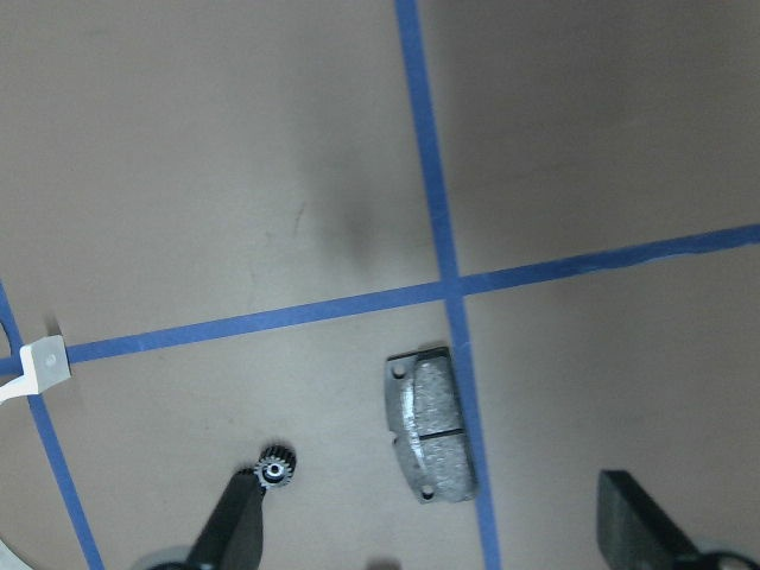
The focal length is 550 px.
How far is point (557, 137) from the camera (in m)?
0.26
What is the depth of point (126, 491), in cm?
32.4
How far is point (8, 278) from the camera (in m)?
0.29
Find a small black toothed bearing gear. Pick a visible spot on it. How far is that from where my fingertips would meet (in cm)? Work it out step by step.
Where the fingertips would meet: pixel (425, 484), depth ~ 16.0 cm
Small black toothed bearing gear: pixel (276, 468), depth ~ 31.1 cm
Ahead = object depth - fingertip depth = 31.1 - 16.0 = 15.1 cm
Right of the fingertips ~ -7.3 cm
Down from the fingertips ~ 4.5 cm
Distance = sqrt(ahead**2 + right**2 + down**2) = sqrt(15.1**2 + (-7.3)**2 + 4.5**2) = 17.4 cm
